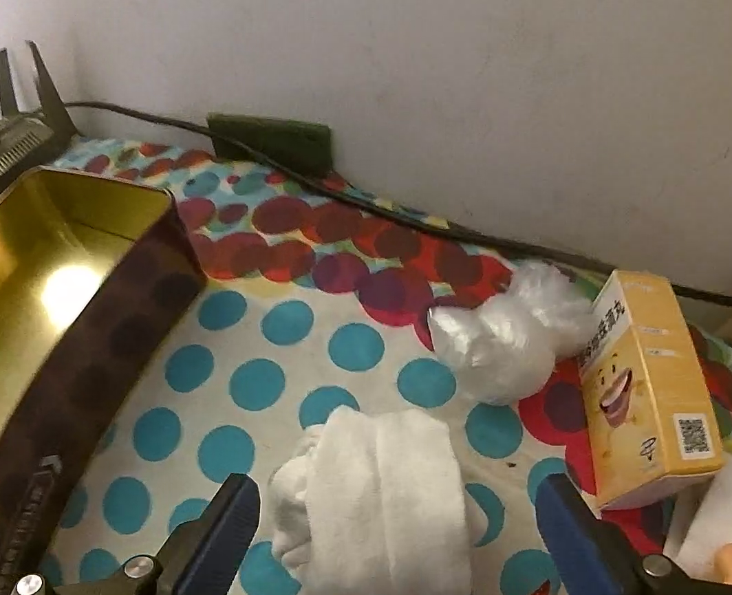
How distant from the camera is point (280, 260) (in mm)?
216

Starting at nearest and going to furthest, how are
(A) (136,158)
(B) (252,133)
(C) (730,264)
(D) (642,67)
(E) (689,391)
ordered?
1. (E) (689,391)
2. (D) (642,67)
3. (C) (730,264)
4. (B) (252,133)
5. (A) (136,158)

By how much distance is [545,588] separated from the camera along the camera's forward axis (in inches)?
4.12

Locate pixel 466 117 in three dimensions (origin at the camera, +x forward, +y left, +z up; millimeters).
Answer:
(204, -50, 96)

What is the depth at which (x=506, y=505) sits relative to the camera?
0.456 ft

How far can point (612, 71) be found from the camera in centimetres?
14.8

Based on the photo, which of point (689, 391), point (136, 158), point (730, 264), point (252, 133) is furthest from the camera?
point (136, 158)

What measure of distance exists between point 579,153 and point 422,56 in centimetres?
9.2

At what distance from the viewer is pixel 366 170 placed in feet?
0.84

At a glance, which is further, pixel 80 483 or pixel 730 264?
pixel 730 264

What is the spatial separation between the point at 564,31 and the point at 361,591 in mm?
223

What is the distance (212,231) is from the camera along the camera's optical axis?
0.23 m

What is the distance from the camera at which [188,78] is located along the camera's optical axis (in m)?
0.26

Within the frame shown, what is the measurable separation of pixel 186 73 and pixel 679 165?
1.010 feet

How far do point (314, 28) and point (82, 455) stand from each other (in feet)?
0.78

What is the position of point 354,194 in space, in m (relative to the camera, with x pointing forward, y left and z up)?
(0.254, 0.007, 0.063)

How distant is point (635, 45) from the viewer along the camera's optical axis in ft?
0.44

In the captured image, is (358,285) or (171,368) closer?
(171,368)

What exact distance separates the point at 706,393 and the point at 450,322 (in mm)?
101

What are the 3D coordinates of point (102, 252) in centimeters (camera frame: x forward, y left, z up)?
(22.0, 15.8, 3.3)

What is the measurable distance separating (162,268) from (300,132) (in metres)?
0.13

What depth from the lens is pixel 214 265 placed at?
21.5 centimetres

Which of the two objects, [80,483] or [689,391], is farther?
[80,483]
